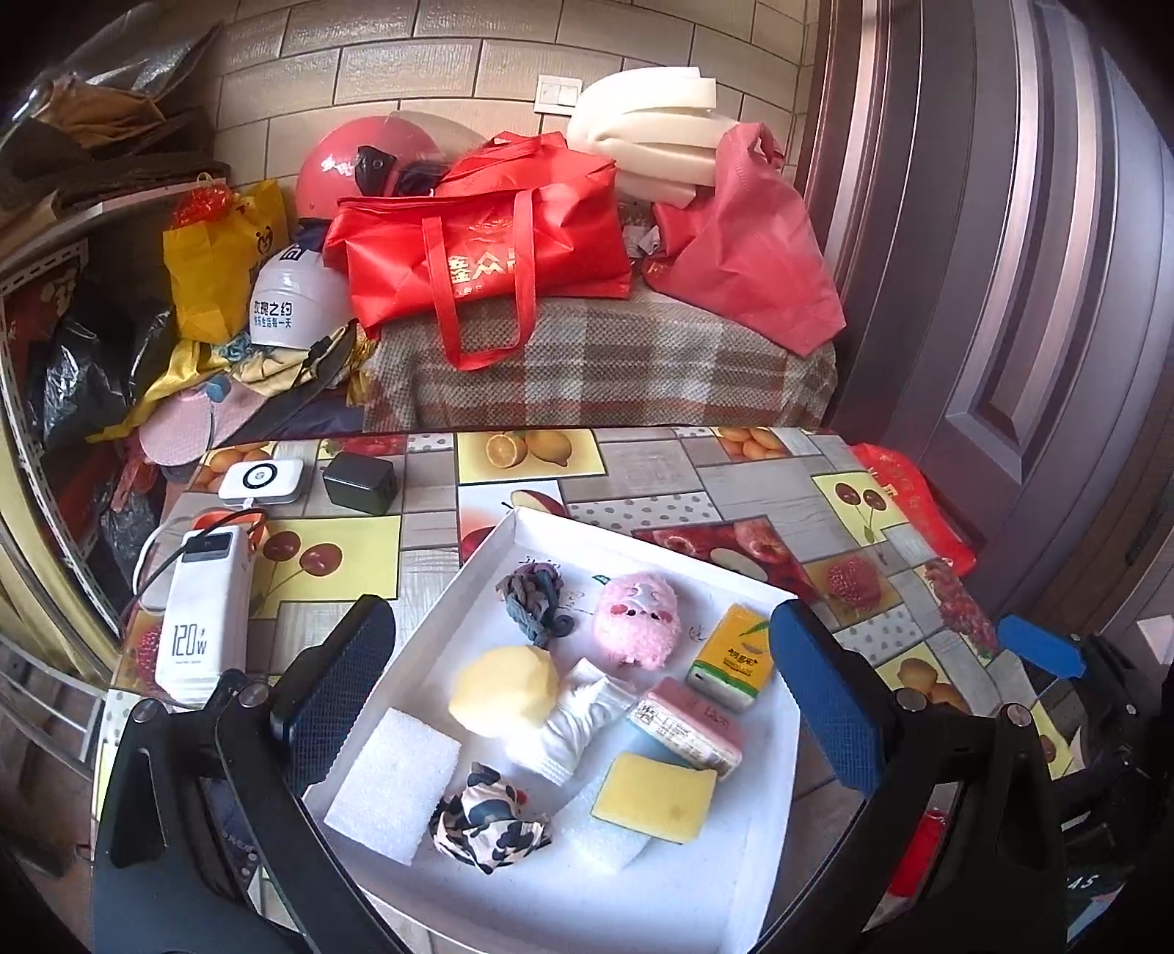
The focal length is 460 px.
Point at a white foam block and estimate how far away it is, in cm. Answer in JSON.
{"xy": [393, 786], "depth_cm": 19.5}
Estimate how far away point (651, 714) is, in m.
0.24
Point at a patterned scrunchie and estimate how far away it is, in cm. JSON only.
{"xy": [489, 819], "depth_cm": 18.3}
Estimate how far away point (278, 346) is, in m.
0.57
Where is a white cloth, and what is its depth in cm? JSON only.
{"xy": [588, 716], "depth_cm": 24.8}
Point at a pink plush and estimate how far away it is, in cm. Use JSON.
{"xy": [637, 621], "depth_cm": 29.5}
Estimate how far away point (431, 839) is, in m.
0.19
